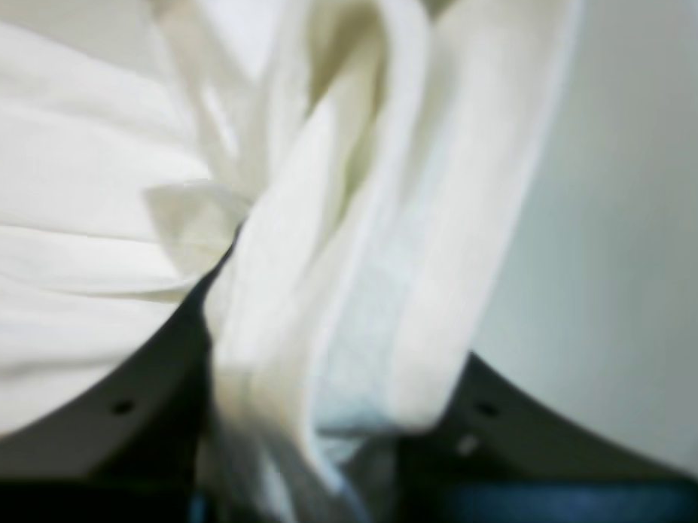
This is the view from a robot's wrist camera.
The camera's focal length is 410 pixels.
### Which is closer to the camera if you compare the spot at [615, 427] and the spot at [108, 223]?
spot at [108, 223]

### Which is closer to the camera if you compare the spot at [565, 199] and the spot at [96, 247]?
spot at [96, 247]

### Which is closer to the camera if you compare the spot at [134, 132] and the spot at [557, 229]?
spot at [134, 132]

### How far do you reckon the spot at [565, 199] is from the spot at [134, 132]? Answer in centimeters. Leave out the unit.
25.7

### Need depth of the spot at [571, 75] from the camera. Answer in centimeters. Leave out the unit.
30.6

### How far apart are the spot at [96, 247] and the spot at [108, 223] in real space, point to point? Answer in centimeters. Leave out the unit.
1.2

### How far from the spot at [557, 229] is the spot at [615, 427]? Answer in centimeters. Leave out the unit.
12.0

